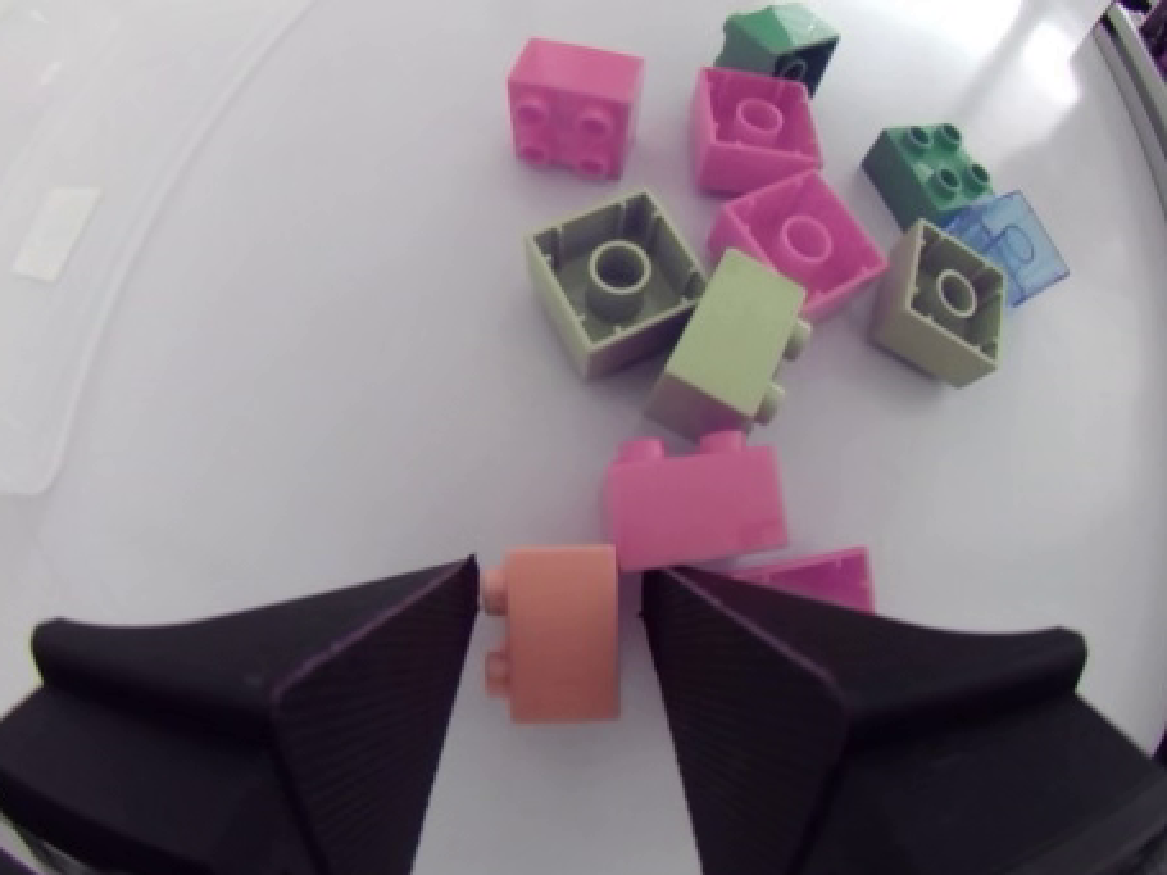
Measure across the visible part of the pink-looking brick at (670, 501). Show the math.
Actual span ≈ 3.2 cm
Edges: (605, 510), (780, 486)
Apparent span = √((780 − 605)² + (510 − 486)²) = 177 px
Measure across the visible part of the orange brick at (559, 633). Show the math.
Actual span ≈ 1.9 cm
Edges: (506, 633), (616, 633)
Apparent span = 616 − 506 = 110 px
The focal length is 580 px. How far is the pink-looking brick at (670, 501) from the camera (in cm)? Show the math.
Distance from the camera = focal length × actual span / apparent span = 580 × 3.2 / 177 = 10.5 cm
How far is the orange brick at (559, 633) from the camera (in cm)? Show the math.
Distance from the camera = focal length × actual span / apparent span = 580 × 1.9 / 110 = 10.0 cm
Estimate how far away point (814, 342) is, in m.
0.139
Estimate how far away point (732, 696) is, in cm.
6.1
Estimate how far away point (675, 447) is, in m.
0.132
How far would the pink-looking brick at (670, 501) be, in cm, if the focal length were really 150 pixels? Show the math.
Distance from the camera = focal length × actual span / apparent span = 150 × 3.2 / 177 = 2.7 cm
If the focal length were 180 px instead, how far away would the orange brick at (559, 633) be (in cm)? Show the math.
Distance from the camera = focal length × actual span / apparent span = 180 × 1.9 / 110 = 3.1 cm
